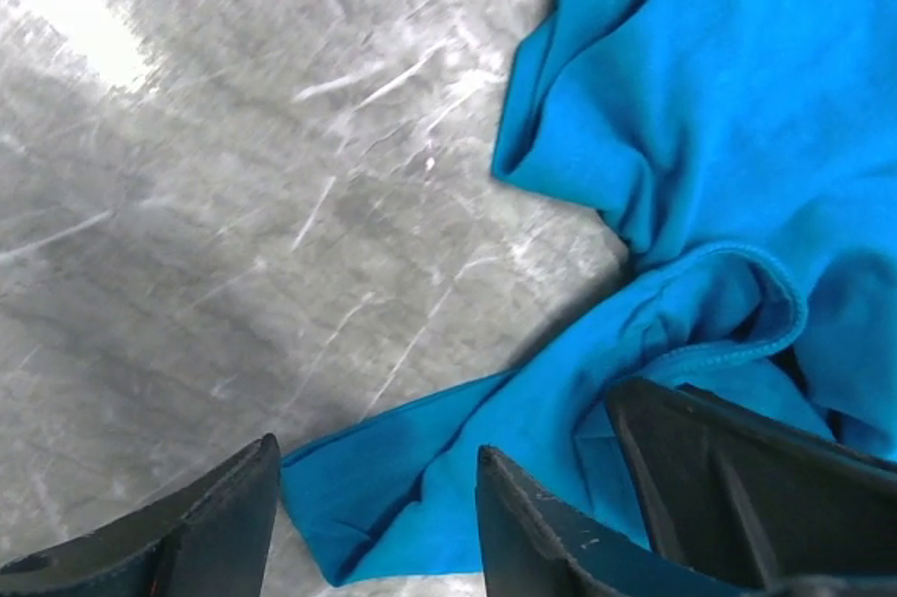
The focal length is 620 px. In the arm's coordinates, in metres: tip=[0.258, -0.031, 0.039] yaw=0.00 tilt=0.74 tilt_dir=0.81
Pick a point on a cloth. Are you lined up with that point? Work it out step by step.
Cloth: at (738, 177)
Spot straight below the gripper: (324, 413)
Gap right in the image ≈ 0.138 m
Gap up in the image ≈ 0.062 m
Image right, in the arm's axes = (cos(yaw), sin(yaw)) = (cos(0.00), sin(0.00)) = (1.000, 0.000)
Image up, in the arm's axes = (-sin(yaw), cos(yaw)) = (0.000, 1.000)
Move = gap right × image right + gap up × image up = 0.138 × (1.000, 0.000) + 0.062 × (0.000, 1.000) = (0.138, 0.062) m
Goal = tip + move = (0.258, -0.031) + (0.138, 0.062) = (0.396, 0.031) m
Distance to move = √(0.138² + 0.062²) = 0.151 m
Lined up (within 0.02 m)? 0.151 ≥ 0.02, so no
